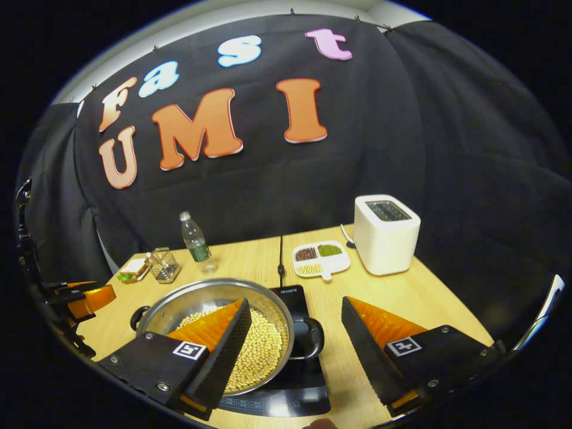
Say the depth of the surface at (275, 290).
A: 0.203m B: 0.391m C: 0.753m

B

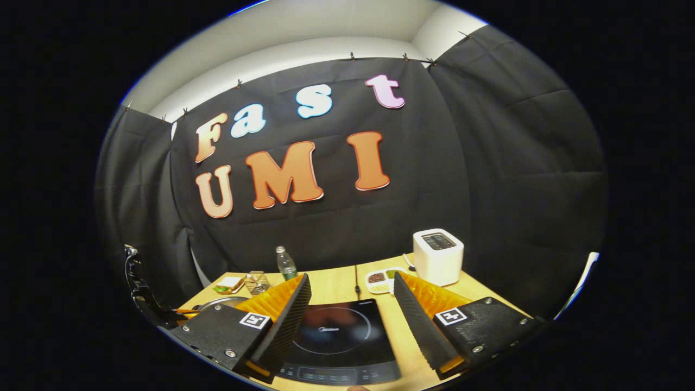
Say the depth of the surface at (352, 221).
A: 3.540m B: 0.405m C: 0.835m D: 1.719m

C

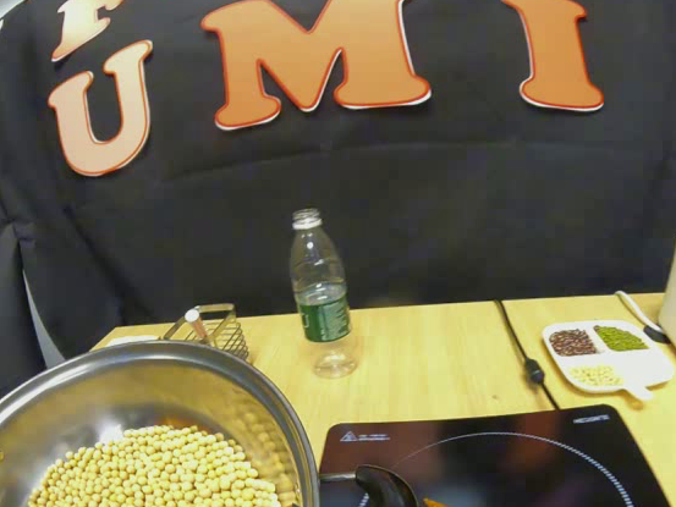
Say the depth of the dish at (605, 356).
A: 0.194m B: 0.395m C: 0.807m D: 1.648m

B

